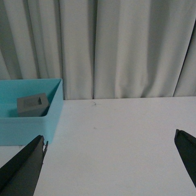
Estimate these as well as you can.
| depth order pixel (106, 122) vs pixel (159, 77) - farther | pixel (159, 77) |
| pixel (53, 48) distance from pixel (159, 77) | 396 mm |
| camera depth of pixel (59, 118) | 545 mm |
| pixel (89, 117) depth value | 555 mm |
